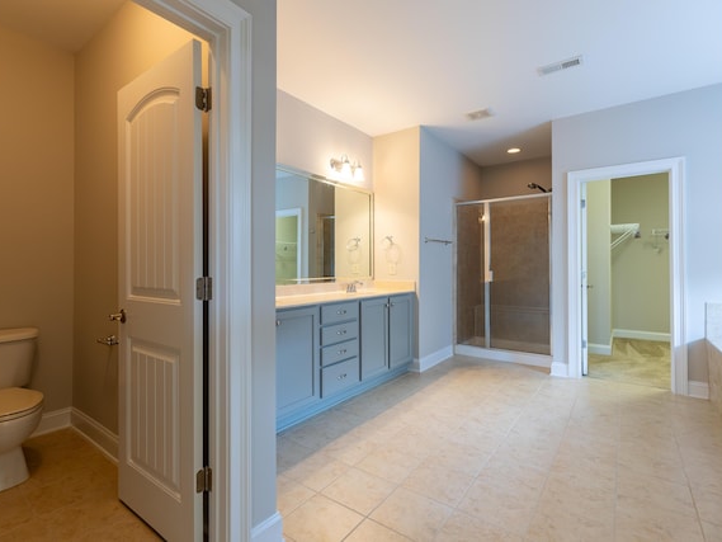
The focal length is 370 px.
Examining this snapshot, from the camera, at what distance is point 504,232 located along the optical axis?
4477mm

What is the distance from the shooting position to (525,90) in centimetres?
309

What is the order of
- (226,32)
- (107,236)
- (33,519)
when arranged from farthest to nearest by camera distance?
(107,236) > (33,519) > (226,32)

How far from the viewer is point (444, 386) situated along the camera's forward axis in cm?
337

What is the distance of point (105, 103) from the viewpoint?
82.6 inches

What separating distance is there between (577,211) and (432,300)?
1.63 m

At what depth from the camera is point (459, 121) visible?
3715 mm

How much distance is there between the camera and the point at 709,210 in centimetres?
306

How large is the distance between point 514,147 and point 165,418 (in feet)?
15.0

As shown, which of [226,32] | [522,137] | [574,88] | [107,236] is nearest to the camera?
[226,32]

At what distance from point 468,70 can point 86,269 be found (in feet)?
9.71

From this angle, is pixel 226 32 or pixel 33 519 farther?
pixel 33 519

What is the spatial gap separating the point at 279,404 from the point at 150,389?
0.95 m

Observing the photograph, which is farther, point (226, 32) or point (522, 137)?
point (522, 137)

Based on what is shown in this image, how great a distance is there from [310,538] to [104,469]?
1.26m

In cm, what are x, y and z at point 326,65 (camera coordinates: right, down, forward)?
(-25, -148, 264)

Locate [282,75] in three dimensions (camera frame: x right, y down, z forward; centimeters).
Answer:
(-60, -148, 276)

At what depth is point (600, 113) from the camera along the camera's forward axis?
3496mm

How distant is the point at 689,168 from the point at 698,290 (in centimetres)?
100

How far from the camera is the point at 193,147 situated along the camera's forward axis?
4.32ft

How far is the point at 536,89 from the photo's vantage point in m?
3.08

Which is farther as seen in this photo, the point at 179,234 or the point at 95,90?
the point at 95,90

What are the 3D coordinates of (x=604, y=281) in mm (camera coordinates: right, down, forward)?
(2915, 125, 4547)
